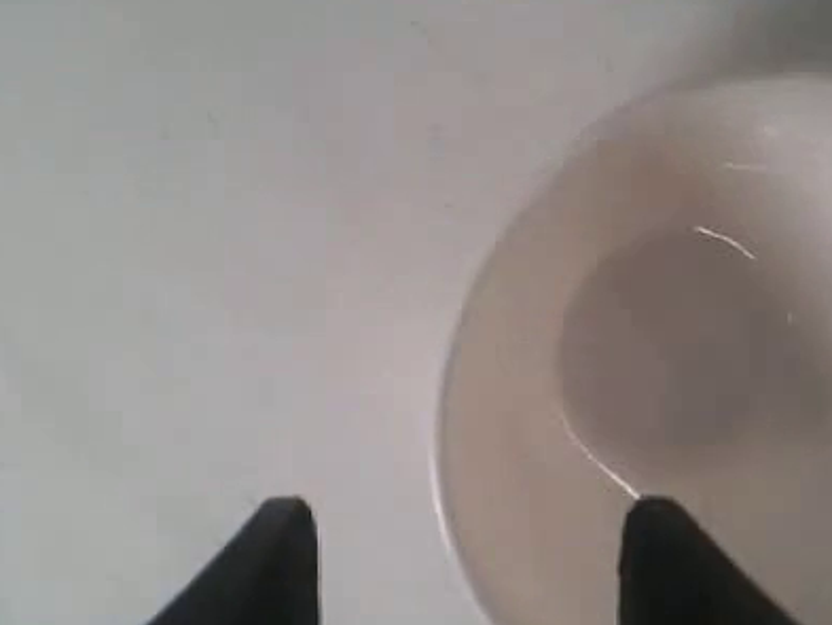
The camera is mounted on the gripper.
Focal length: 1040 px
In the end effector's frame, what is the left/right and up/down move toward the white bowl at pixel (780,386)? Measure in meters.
0.064 right / 0.021 down
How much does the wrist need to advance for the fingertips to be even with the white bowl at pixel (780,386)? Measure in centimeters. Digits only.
9.3
